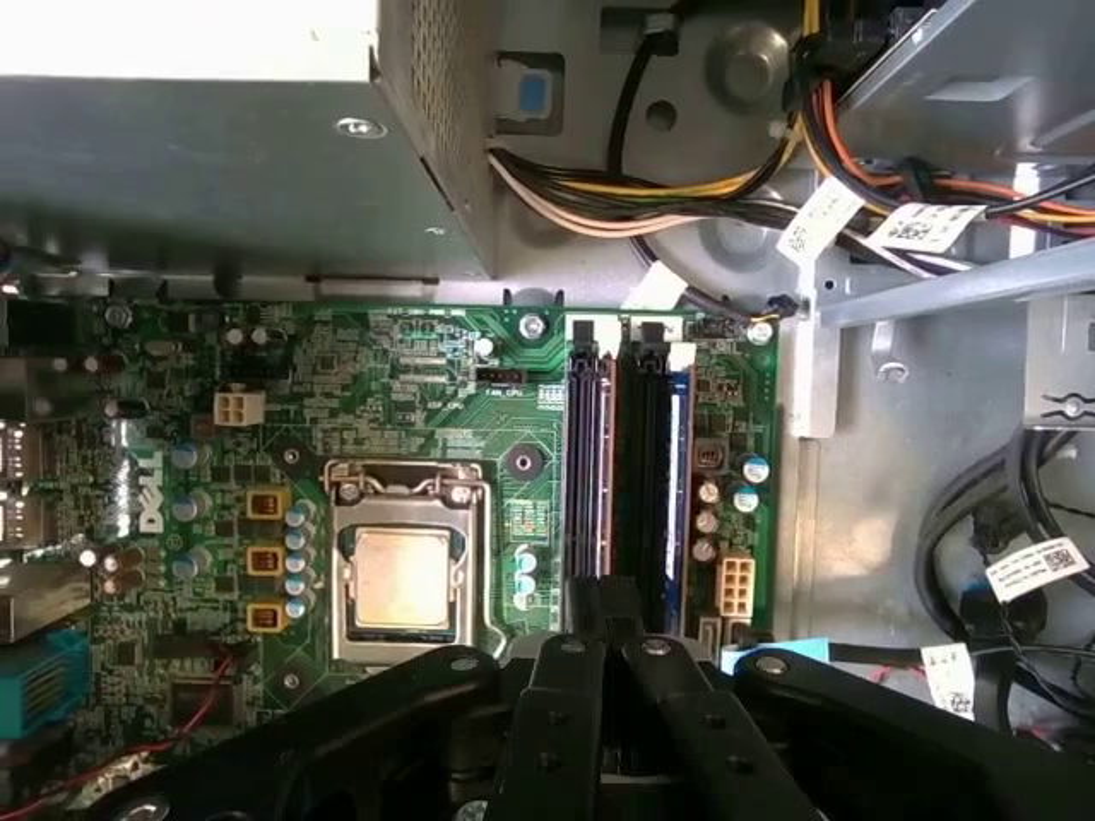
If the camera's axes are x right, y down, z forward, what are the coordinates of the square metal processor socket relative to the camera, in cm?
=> (-4.7, 5.4, 21.5)
